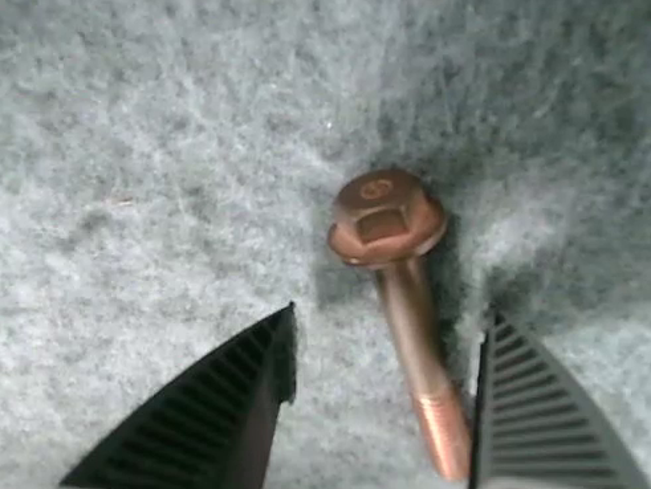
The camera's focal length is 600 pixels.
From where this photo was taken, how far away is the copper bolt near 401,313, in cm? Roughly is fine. It's about 12 centimeters away.
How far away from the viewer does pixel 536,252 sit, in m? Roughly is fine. 0.12 meters or so.
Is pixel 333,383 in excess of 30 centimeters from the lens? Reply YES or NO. NO
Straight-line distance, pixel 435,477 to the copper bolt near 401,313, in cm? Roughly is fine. roughly 6 centimeters
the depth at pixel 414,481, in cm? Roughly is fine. The camera is 16 centimeters from pixel 414,481.
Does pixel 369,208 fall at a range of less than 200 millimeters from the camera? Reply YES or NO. YES
